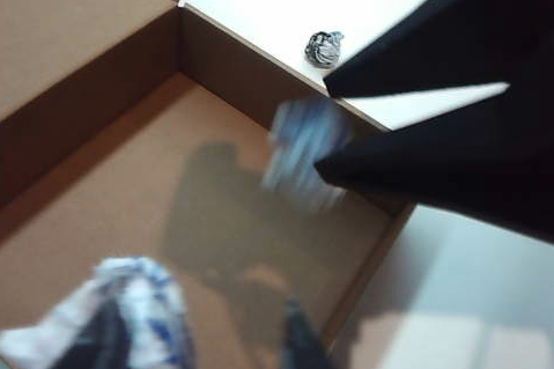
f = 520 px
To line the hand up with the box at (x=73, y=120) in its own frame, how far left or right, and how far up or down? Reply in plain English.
You'd move 9.9 cm to the left and 7.7 cm down.
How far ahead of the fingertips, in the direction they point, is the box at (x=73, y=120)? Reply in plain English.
Roughly 20.3 cm ahead of the tips.
